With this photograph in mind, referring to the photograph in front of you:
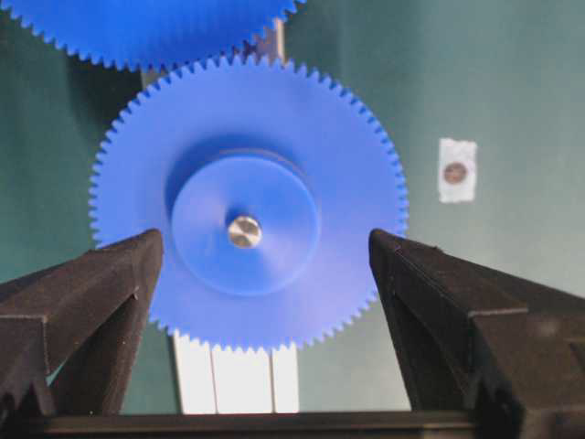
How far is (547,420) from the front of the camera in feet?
0.27

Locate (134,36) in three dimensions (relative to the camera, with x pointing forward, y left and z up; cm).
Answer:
(23.0, 5.8, 7.1)

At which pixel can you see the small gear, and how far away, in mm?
[249, 204], 216 mm

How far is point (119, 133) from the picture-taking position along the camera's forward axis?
0.711 ft

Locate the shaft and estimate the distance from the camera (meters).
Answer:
[244,231], 0.217 meters

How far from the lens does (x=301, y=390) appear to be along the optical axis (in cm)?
34.3

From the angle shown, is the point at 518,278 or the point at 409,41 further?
the point at 409,41

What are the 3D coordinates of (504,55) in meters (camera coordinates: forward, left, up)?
(0.274, -0.105, 0.076)

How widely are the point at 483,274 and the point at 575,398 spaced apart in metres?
0.04

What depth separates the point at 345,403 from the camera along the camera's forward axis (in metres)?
0.35

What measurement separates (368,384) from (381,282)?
0.685 ft

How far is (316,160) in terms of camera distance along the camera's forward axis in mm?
216

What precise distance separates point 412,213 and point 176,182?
13.6cm

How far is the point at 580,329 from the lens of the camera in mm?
90

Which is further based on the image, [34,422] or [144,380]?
[144,380]

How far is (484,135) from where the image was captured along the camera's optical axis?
28.8 centimetres

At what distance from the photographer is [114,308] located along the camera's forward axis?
131mm

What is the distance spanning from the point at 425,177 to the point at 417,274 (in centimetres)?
18.5

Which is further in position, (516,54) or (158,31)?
(516,54)
